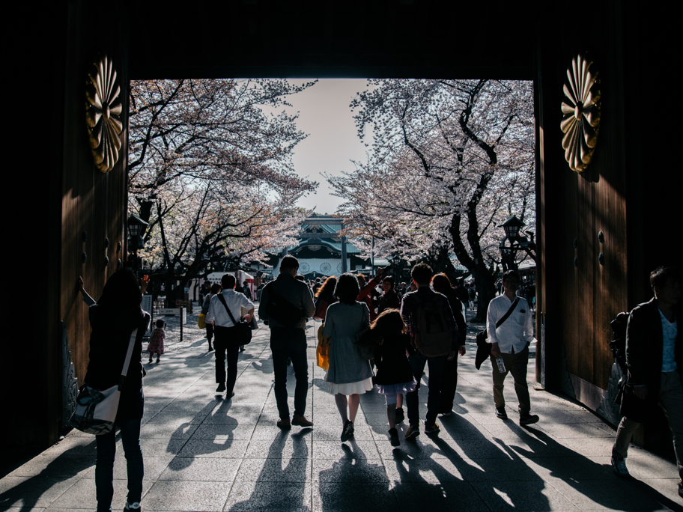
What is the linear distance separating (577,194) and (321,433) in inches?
163

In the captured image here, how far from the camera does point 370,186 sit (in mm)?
24048

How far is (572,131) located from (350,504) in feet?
16.4

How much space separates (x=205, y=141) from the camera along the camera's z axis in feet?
47.9

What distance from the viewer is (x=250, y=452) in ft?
14.2

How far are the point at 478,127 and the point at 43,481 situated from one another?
1443cm

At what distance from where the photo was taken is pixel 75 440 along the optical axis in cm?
465

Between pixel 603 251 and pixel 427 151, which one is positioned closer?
pixel 603 251

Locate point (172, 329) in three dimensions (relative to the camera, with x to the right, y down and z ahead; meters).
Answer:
(-5.98, 2.61, 17.39)

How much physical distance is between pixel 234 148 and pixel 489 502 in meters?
13.8

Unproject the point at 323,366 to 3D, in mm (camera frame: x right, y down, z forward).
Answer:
(-184, 1103, 4924)

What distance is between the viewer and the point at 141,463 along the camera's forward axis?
312 cm

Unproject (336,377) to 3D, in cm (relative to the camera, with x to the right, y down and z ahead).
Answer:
(-5, 114, 460)

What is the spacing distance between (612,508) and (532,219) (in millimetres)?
18281

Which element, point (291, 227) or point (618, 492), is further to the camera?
point (291, 227)

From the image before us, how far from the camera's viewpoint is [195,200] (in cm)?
2439

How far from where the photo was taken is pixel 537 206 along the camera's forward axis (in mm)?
7014

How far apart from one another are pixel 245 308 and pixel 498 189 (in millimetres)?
12926

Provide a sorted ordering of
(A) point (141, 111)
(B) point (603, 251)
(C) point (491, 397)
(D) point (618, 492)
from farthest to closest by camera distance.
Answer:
(A) point (141, 111) → (C) point (491, 397) → (B) point (603, 251) → (D) point (618, 492)

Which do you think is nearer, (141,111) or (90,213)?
(90,213)

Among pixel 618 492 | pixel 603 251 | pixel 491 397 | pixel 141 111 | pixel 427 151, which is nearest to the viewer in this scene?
pixel 618 492

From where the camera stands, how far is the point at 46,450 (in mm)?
4332

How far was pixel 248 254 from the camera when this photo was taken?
34588 millimetres
